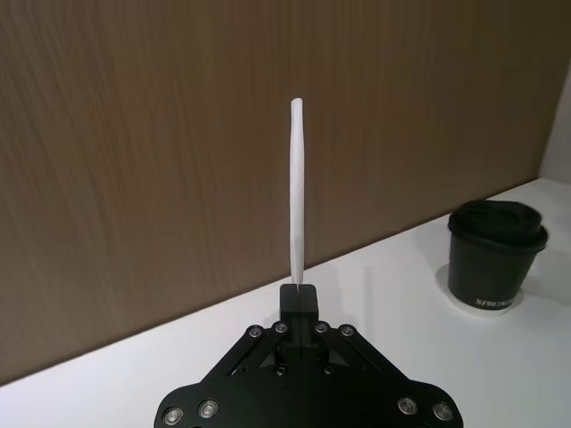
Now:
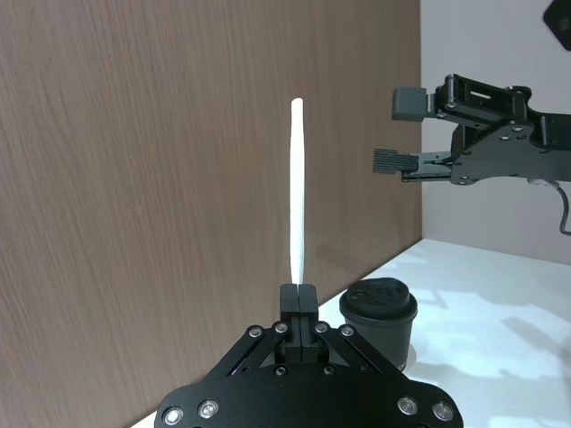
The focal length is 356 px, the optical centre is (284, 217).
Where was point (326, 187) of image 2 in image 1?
[447, 94]
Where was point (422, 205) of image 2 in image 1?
[550, 138]
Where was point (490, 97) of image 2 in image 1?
out of view
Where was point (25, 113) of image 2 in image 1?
out of view
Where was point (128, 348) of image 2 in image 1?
[218, 228]
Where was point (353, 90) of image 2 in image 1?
out of view
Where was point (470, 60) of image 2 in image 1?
out of view
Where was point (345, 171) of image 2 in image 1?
[472, 78]
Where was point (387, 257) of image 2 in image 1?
[493, 191]
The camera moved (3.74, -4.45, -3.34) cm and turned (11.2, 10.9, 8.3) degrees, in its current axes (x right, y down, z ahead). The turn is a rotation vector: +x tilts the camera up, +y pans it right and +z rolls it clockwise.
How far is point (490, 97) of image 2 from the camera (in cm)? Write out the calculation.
Same point in image 1: out of view, so can't triangulate
Estimated depth ≈ 19.5 cm
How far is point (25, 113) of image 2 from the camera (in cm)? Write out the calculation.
Same point in image 1: out of view, so can't triangulate
Estimated depth ≈ 29.5 cm
